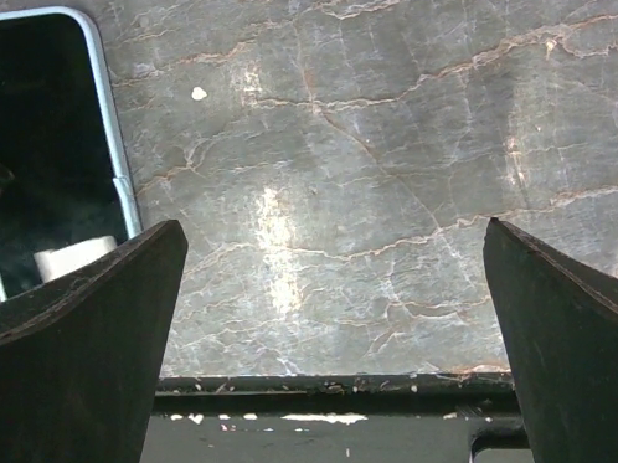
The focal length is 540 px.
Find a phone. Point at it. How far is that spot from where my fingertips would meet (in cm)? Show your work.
Where the fingertips would meet: pixel (332, 234), depth ~ 14.9 cm
Phone: pixel (34, 121), depth ~ 26.1 cm
Forward = object depth - fingertip depth = 26.1 - 14.9 = 11.2 cm
Right of the fingertips ~ -14.8 cm
Down from the fingertips ~ -4.2 cm
Distance = sqrt(forward**2 + right**2 + down**2) = sqrt(11.2**2 + (-14.8)**2 + (-4.2)**2) = 19.0 cm
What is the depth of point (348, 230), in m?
0.256
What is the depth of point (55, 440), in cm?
8.2
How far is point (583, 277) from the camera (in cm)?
10.1
